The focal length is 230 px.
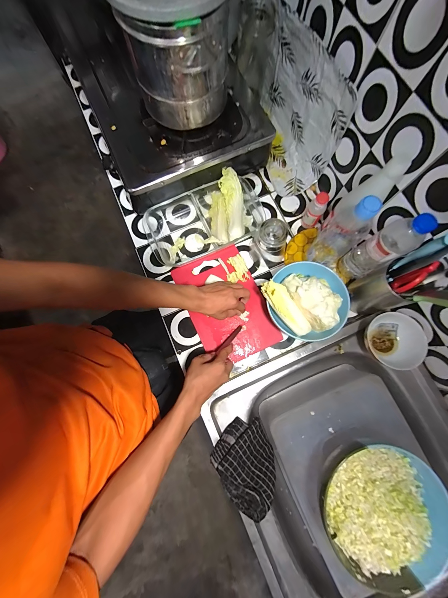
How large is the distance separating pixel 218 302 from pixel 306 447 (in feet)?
1.14

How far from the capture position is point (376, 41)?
349 millimetres

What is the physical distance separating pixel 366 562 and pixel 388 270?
0.48 metres

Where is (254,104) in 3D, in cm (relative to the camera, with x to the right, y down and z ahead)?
(8.8, -55.7, 64.7)

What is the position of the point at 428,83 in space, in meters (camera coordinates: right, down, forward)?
(0.285, -0.300, 0.314)

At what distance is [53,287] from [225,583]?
5.019 ft

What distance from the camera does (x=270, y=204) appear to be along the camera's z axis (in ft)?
2.04

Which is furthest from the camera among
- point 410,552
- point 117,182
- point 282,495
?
point 117,182

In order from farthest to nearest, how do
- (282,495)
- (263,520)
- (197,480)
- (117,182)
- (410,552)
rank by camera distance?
(197,480) → (117,182) → (282,495) → (263,520) → (410,552)

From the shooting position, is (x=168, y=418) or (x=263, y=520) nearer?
(x=168, y=418)

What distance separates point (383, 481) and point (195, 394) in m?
0.35

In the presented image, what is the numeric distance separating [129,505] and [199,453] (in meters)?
1.01

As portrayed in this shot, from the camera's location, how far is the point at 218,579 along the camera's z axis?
103.5 cm

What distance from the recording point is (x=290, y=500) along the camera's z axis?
0.56 m

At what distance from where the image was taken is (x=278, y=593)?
42.6 centimetres

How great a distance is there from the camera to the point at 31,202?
1.45 metres

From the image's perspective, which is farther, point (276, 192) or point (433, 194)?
point (276, 192)

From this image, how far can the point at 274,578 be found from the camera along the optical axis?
1.407 feet

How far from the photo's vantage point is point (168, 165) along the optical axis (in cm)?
51.9

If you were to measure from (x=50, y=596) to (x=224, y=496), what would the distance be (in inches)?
44.81

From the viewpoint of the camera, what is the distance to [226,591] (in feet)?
3.37

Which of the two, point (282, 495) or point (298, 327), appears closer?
point (298, 327)

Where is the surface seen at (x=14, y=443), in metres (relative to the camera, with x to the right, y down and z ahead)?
(-0.207, 0.142, 0.222)
